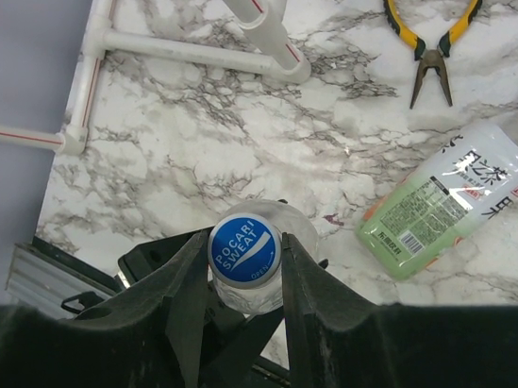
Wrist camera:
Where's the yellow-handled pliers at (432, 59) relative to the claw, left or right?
right
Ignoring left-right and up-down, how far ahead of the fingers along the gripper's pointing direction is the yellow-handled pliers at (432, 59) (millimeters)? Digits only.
310
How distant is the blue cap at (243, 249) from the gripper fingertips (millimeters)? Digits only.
6
